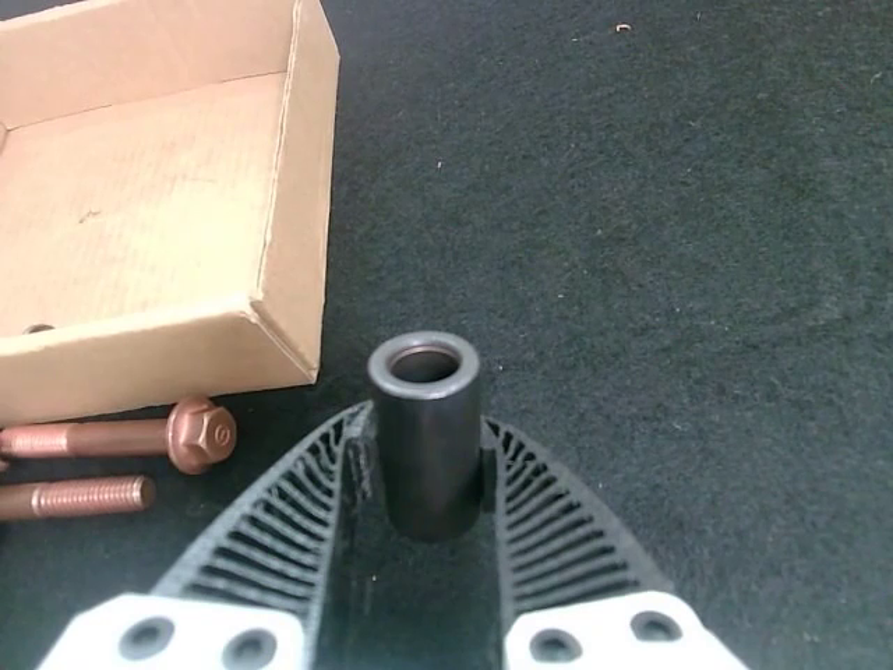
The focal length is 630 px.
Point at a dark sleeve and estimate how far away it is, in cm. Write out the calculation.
Position in the image: (422, 469)
Edges: (377, 443), (481, 429)
Apparent span = √((481 − 377)² + (443 − 429)²) = 105 px
Physical span ≈ 1.8 cm
Distance = focal length × physical span / apparent span = 630 × 1.8 / 105 = 10.8 cm
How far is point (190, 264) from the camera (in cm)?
21.2
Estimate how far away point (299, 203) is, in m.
0.186
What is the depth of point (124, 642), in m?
0.069
